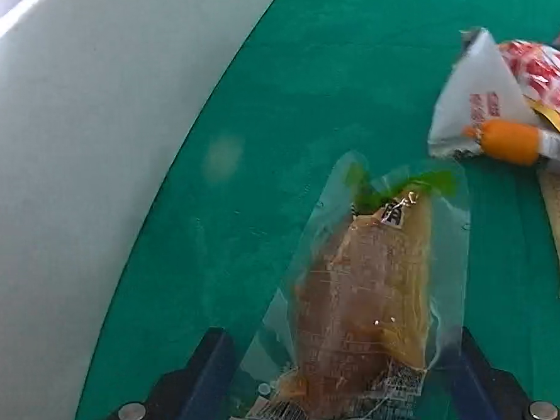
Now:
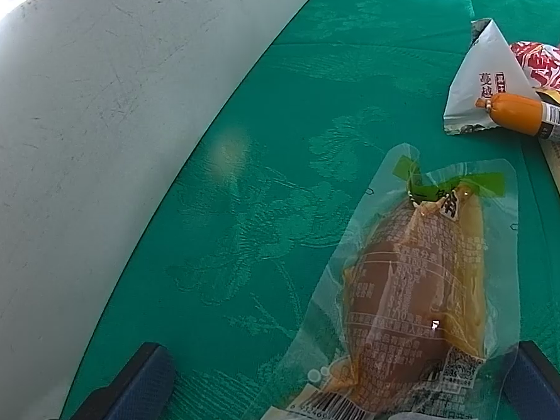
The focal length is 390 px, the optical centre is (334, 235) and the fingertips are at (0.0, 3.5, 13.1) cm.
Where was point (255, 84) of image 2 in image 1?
[224, 97]
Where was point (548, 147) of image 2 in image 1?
[544, 179]
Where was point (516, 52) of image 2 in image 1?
[512, 57]
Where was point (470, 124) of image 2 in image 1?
[457, 149]
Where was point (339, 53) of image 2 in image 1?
[313, 57]
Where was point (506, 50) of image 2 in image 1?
[500, 65]
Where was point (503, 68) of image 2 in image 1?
[496, 87]
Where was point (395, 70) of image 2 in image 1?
[375, 78]
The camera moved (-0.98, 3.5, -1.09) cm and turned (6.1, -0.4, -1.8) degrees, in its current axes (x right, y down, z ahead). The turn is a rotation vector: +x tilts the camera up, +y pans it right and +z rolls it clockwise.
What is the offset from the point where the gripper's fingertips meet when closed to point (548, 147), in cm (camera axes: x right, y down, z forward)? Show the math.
In image 1: (544, 179)
Lens distortion: too large to triangulate
Depth ≈ 16.1 cm
Right of the camera ≈ 10.2 cm
Down from the camera ≈ -4.2 cm
Offset = (right, down, depth) - fingertips = (10.2, -4.2, 16.1) - (0.0, 3.5, 13.1) = (10.2, -7.7, 3.0) cm
Would closing now pinch that exact spot? no
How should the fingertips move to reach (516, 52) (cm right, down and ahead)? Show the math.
In image 1: (512, 57)
Lens distortion: too large to triangulate
Depth ≈ 19.3 cm
Right of the camera ≈ 10.7 cm
Down from the camera ≈ -10.8 cm
Offset = (right, down, depth) - fingertips = (10.7, -10.8, 19.3) - (0.0, 3.5, 13.1) = (10.7, -14.3, 6.2) cm
Would closing now pinch that exact spot? no
